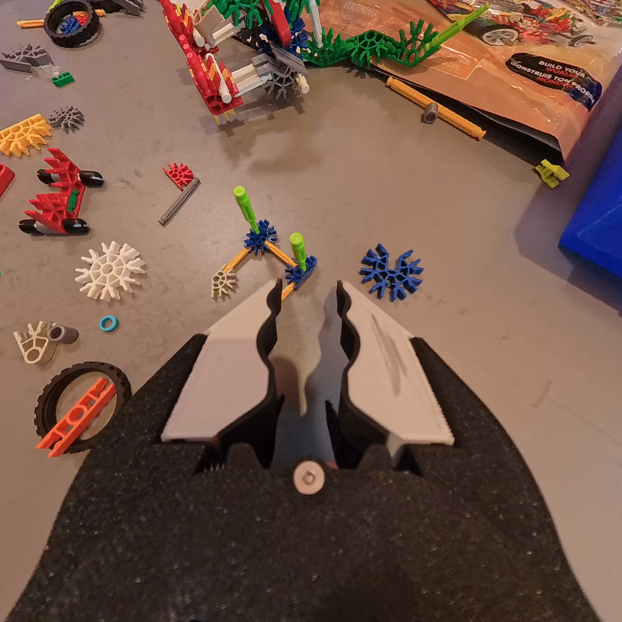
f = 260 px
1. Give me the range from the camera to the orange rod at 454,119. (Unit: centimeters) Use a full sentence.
The orange rod at 454,119 appears at a camera distance of 19.4 centimeters.
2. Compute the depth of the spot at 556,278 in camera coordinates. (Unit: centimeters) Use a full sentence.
The camera sees the spot at 556,278 at a depth of 16.5 centimeters.
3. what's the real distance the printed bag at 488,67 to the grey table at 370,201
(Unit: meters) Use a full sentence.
From the printed bag at 488,67 to the grey table at 370,201 it is 0.133 meters.
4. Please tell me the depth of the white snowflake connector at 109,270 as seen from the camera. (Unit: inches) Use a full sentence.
The white snowflake connector at 109,270 lies at roughly 6.4 inches from the camera.
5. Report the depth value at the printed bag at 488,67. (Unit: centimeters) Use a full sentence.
Along the camera's viewing axis, the printed bag at 488,67 is 18.8 centimeters out.
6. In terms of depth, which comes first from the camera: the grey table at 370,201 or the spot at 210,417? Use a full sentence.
The nearer to the camera, of the grey table at 370,201 and the spot at 210,417, is the spot at 210,417.
